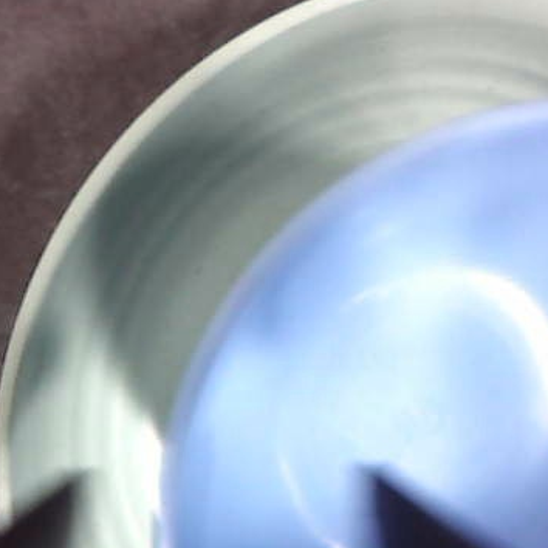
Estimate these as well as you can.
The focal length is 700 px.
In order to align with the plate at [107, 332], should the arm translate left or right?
Left

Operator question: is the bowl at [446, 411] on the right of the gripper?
Yep

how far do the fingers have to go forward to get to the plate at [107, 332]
0.036 m

